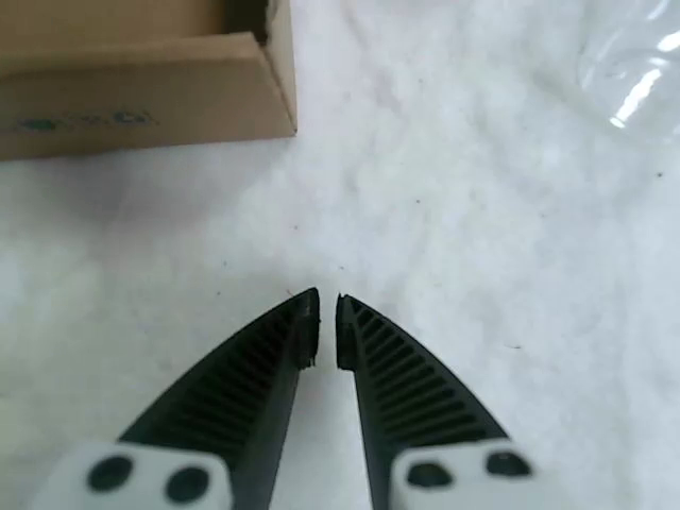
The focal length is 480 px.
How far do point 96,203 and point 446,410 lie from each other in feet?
0.435

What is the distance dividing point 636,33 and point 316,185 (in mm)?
120

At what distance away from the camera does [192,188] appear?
162 millimetres

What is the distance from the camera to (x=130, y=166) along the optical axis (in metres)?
0.165

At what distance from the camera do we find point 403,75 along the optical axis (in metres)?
0.163

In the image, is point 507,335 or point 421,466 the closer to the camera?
point 421,466

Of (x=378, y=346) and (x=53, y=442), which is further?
(x=53, y=442)

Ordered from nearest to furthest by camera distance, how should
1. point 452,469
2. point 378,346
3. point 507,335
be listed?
point 452,469
point 378,346
point 507,335

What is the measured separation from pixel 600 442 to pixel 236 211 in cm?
13.3

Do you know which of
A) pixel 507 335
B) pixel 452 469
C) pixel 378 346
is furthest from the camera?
pixel 507 335

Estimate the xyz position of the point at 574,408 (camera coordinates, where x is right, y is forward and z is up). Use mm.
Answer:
(72, 146, -48)

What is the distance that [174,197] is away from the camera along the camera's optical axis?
162 mm

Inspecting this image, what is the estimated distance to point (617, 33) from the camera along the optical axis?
6.40 inches

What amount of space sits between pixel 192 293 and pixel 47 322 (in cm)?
4.9

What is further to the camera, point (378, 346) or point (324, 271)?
point (324, 271)

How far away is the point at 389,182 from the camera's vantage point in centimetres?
15.9

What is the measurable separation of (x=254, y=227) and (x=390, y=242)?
4.5 cm

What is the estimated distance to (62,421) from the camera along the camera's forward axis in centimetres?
15.5

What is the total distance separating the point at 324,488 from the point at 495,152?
118 millimetres

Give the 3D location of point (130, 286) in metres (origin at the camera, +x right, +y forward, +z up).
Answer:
(-0.067, 0.159, -0.013)

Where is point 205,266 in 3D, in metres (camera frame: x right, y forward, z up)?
(-0.042, 0.159, -0.006)

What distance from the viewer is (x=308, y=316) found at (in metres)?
0.123

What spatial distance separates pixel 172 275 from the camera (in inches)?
6.26
